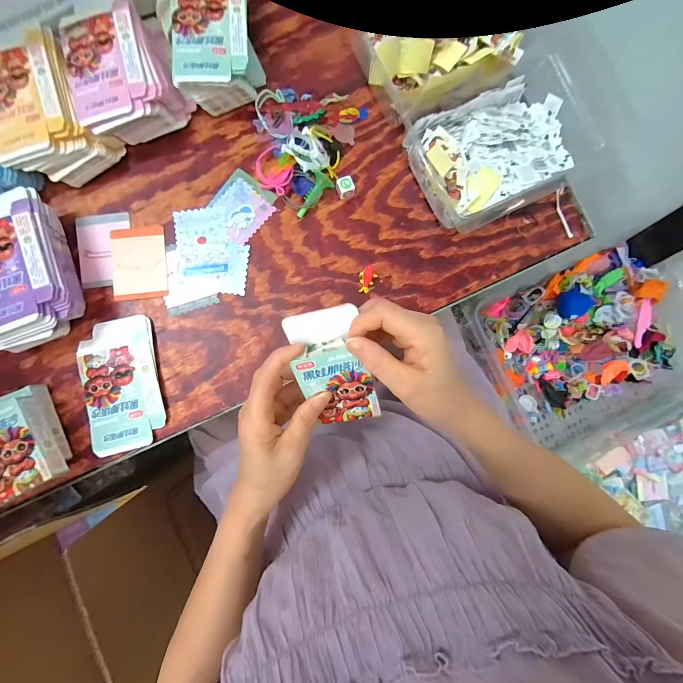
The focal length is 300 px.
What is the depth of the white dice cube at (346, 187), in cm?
38.0
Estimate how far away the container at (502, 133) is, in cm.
38.1
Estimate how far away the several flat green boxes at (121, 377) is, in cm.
35.7
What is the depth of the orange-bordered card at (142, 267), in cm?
36.9
